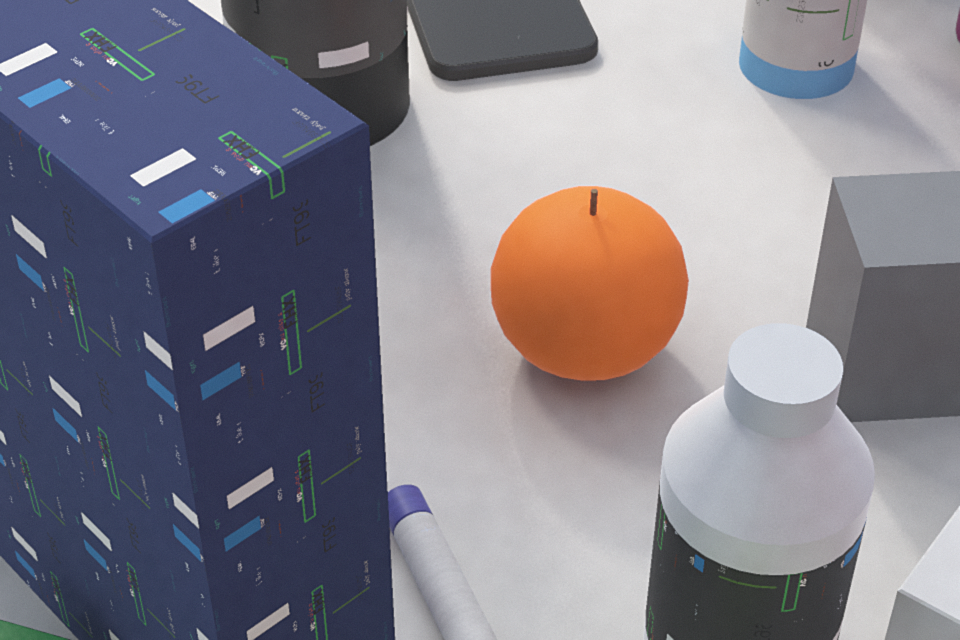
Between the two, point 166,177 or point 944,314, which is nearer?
point 166,177

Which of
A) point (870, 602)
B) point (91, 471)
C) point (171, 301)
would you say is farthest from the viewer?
point (870, 602)

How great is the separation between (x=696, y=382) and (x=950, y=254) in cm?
10.7

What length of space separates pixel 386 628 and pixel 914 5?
449 mm

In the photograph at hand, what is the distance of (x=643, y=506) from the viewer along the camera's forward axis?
600 millimetres

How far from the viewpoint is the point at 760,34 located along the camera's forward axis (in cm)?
75.6

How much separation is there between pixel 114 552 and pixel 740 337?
0.588 ft

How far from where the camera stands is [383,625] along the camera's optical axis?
50.8 cm

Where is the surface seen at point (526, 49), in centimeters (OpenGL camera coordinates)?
(2.0, 11.9, -77.9)

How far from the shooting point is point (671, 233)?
0.62 m

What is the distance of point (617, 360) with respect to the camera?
61.2 cm

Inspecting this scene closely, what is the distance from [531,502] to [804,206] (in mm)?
193

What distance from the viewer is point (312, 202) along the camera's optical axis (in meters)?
0.39

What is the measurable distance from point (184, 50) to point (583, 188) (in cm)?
24.3

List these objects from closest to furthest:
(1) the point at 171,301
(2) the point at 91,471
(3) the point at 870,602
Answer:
1. (1) the point at 171,301
2. (2) the point at 91,471
3. (3) the point at 870,602

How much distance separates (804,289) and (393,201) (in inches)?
6.58

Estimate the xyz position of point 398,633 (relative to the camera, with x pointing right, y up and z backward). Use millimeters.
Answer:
(-26, -99, -562)

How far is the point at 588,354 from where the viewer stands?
0.61m

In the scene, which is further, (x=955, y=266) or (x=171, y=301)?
(x=955, y=266)

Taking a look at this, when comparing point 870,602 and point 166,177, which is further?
point 870,602

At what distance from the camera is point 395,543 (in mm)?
588

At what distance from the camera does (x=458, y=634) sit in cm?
54.5

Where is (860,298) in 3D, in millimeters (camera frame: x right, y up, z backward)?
(126, 7, -586)
